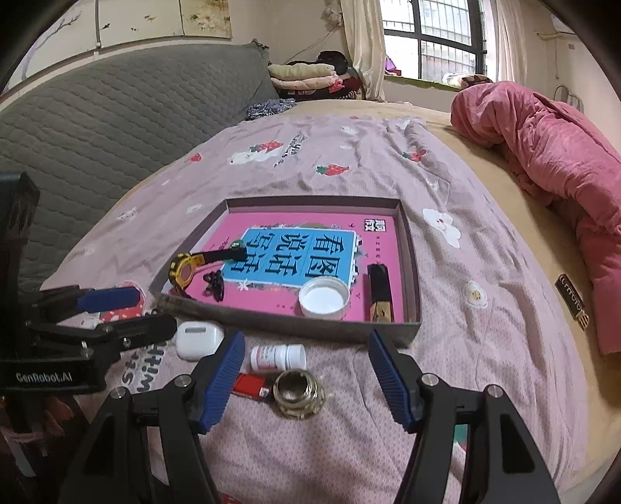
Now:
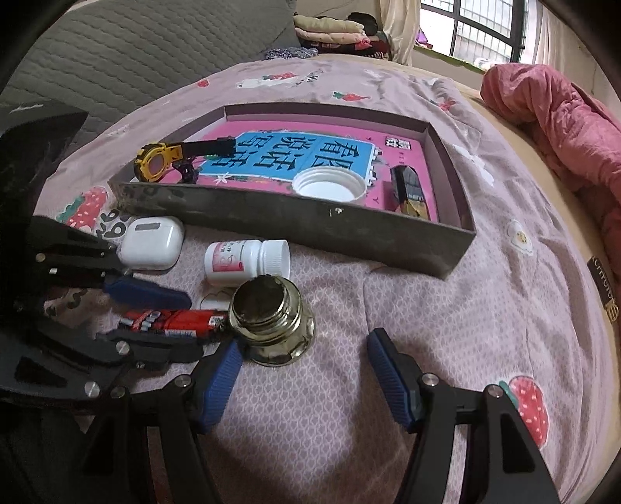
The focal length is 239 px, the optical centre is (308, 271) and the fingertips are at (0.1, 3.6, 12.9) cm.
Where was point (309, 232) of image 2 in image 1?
[314, 332]
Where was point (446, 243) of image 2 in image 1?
[402, 331]
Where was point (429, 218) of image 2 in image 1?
[392, 314]
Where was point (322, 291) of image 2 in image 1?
[327, 369]
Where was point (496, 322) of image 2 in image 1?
[447, 370]
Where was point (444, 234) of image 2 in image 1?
[401, 327]
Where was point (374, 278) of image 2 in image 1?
[359, 355]
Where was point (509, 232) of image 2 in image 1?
[466, 293]
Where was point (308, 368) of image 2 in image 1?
[325, 415]
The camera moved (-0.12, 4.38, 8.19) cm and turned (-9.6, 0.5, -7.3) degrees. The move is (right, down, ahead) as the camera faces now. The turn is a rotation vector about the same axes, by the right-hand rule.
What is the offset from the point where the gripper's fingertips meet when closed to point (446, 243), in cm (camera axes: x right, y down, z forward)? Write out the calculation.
In image 1: (402, 331)
Lens distortion: too large to triangulate
Estimated depth ≈ 11.3 cm
Right of the camera ≈ 7.5 cm
Down from the camera ≈ -1.5 cm
Offset = (right, down, depth) − fingertips = (7.5, -1.5, 11.3) − (0.1, 3.6, 12.9) = (7.4, -5.1, -1.6) cm
Between the fingers? no
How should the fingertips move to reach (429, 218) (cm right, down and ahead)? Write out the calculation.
In image 1: (392, 314)
Lens distortion: too large to triangulate
Estimated depth ≈ 12.8 cm
Right of the camera ≈ 7.3 cm
Down from the camera ≈ -3.2 cm
Offset = (right, down, depth) − fingertips = (7.3, -3.2, 12.8) − (0.1, 3.6, 12.9) = (7.2, -6.8, -0.1) cm
Between the fingers? no
